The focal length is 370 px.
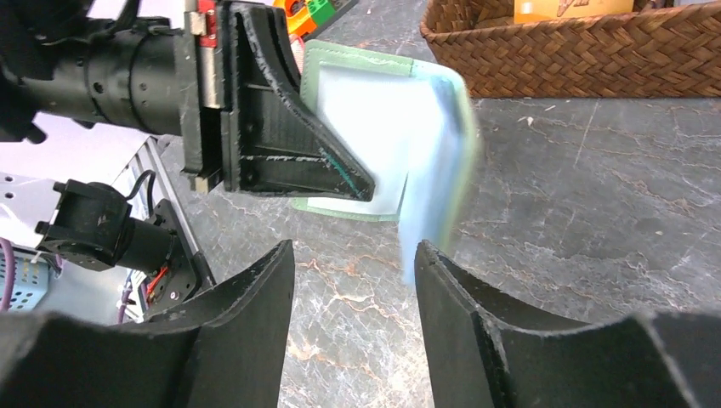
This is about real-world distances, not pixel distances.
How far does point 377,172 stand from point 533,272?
0.132m

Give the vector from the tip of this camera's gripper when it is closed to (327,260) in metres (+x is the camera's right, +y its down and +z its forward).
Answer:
(-0.028, 0.037, 0.206)

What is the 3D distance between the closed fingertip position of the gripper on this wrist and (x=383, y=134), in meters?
0.087

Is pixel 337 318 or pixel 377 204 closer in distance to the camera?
pixel 377 204

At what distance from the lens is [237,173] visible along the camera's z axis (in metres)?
0.206

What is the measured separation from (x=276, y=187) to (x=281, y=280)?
0.117 meters

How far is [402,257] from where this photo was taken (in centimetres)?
31.3

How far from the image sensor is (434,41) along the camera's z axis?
0.942ft

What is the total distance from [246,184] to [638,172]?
25.4 centimetres

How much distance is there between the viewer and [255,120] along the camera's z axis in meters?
0.205

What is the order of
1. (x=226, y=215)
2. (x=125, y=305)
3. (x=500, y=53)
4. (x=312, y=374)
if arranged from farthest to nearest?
(x=125, y=305)
(x=226, y=215)
(x=312, y=374)
(x=500, y=53)

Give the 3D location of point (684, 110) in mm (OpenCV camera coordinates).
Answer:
(217, -63, 242)

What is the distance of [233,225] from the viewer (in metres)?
0.457

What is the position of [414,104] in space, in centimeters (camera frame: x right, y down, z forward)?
(3.1, -5.7, 20.6)

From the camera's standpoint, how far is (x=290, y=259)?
0.129m

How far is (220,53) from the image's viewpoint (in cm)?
17.2

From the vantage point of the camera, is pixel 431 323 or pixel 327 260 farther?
pixel 327 260

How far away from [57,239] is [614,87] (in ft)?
1.701

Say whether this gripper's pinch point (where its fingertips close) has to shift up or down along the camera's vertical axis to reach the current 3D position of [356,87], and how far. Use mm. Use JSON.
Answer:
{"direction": "up", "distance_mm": 82}

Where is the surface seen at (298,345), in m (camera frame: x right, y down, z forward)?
(-0.055, 0.128, 0.335)

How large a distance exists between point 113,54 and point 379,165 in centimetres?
15.5

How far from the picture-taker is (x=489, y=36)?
260 millimetres

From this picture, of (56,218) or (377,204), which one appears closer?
(377,204)

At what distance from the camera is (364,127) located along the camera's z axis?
21.2 centimetres

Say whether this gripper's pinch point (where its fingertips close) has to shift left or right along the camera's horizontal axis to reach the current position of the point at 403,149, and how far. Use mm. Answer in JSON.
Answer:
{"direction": "right", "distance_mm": 28}

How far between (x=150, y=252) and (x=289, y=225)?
0.202 m

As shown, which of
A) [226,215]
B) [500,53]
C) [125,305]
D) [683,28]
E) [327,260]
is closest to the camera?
[683,28]
